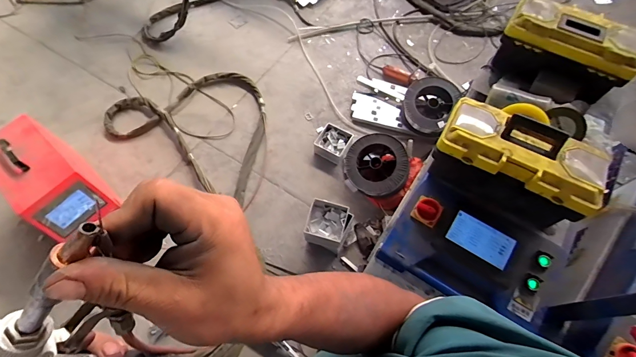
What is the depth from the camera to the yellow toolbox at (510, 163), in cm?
81.6
